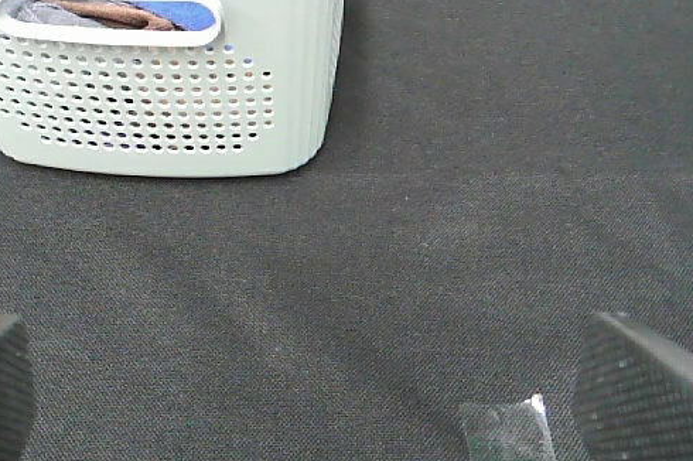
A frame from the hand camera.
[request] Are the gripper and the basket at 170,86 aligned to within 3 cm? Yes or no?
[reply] no
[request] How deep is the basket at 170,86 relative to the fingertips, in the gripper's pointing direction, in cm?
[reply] Estimated 29.5 cm.
